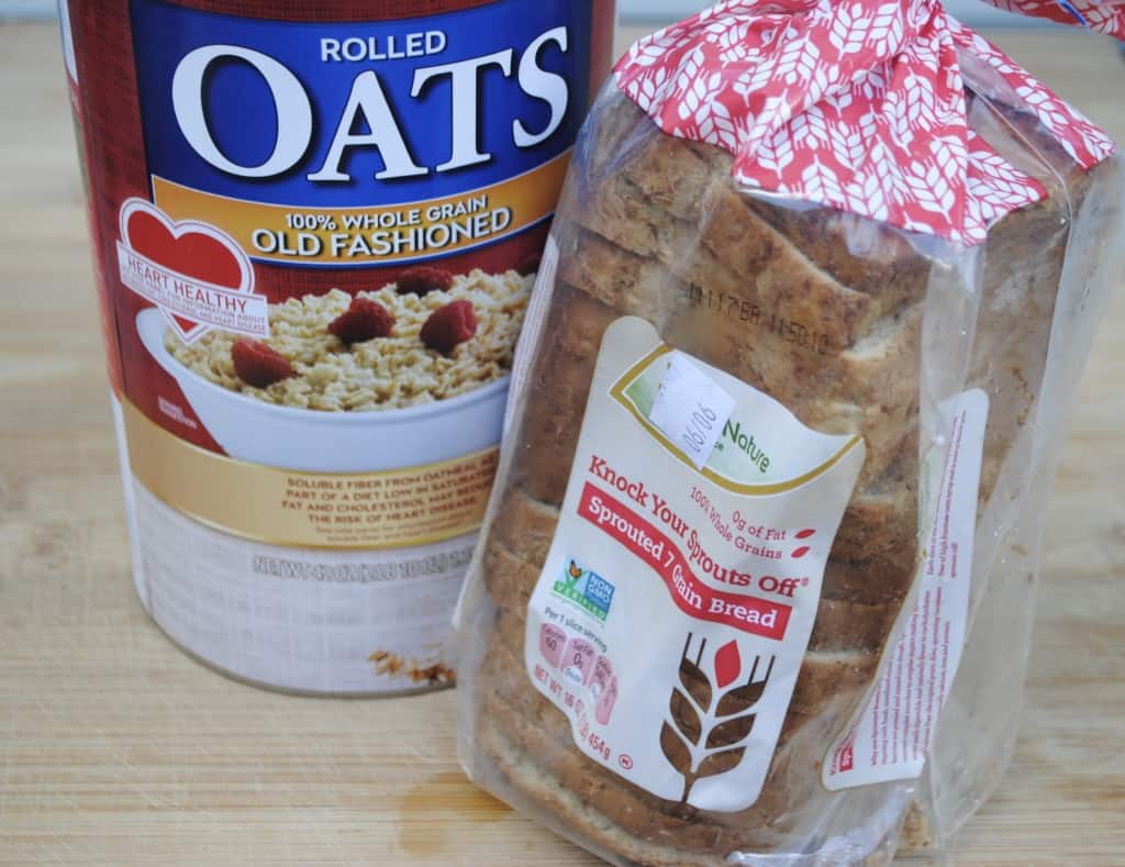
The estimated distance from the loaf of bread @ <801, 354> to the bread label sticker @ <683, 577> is 2.5 inches.
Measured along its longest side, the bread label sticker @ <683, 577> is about 4.2 inches.
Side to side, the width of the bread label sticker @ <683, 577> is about 2.6 inches.
